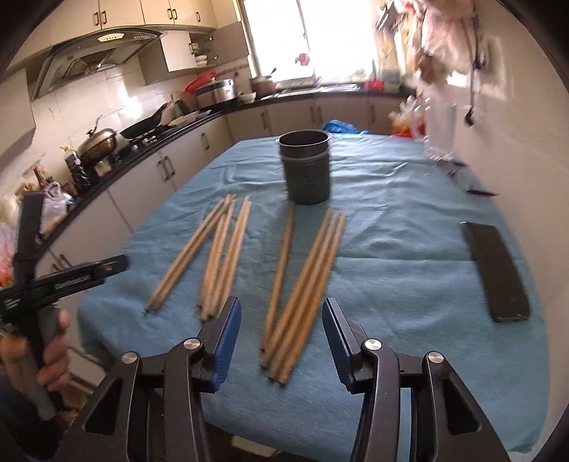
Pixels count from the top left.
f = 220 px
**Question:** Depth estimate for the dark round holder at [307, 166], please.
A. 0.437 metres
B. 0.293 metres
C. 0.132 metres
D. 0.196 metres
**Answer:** B

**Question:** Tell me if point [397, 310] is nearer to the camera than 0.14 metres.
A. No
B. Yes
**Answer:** A

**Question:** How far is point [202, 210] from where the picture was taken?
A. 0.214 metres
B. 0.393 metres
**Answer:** B

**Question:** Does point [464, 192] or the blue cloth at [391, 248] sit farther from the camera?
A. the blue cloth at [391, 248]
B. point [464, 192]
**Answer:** B

